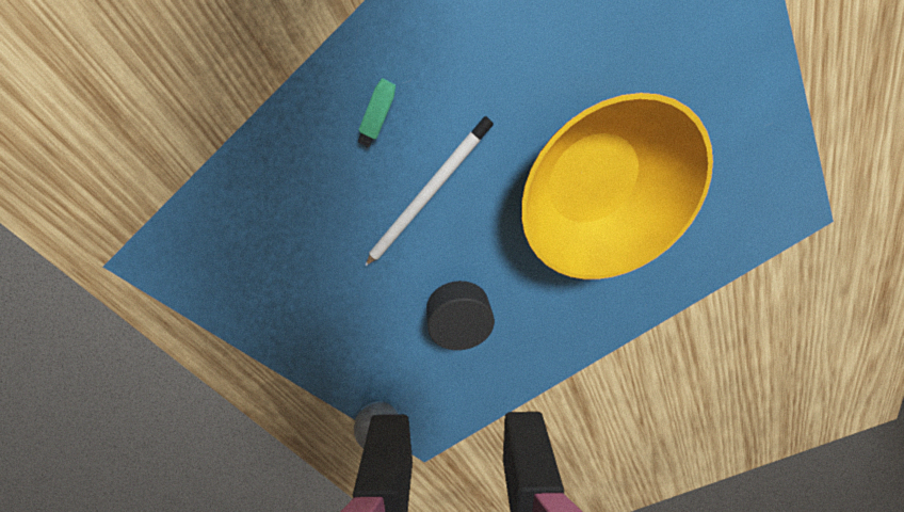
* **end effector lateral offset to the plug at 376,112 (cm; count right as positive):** -5
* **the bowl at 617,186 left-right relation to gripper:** right
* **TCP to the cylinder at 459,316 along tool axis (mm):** 170
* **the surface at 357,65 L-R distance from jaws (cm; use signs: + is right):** -5
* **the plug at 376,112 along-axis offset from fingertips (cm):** 17
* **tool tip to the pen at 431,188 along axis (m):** 0.17
